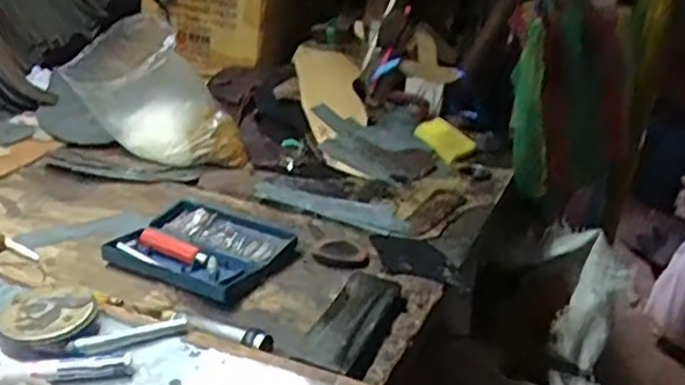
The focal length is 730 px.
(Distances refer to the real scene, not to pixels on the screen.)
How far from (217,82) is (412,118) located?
0.29m

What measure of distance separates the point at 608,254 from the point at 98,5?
0.91 metres

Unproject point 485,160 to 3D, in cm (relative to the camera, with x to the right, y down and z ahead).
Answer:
(20.0, -4.4, 101.0)

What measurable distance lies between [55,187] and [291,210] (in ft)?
0.95

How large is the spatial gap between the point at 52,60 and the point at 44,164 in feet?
1.20

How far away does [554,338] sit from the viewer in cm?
102.9

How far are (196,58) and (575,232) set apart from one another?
0.68 metres

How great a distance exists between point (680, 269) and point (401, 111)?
4.351ft

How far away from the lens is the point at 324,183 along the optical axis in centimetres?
96.2

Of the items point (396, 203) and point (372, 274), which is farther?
point (396, 203)

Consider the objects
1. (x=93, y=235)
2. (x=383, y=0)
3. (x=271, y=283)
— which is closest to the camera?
(x=271, y=283)

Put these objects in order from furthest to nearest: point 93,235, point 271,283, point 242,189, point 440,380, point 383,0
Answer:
point 383,0 > point 440,380 > point 242,189 > point 93,235 > point 271,283

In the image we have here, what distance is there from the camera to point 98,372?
538 millimetres

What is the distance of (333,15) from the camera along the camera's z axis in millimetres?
1346

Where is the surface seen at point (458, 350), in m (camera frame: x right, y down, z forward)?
(0.160, 0.220, 1.007)

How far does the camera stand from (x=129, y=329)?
22.97 inches

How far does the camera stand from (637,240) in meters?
2.27

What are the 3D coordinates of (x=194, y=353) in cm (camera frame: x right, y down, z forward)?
(-11.6, 12.6, 56.9)

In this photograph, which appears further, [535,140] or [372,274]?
[535,140]

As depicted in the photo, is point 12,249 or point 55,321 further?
point 12,249

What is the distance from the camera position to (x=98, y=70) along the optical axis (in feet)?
3.03

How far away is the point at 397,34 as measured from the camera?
47.42 inches

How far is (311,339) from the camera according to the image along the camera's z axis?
61.2cm
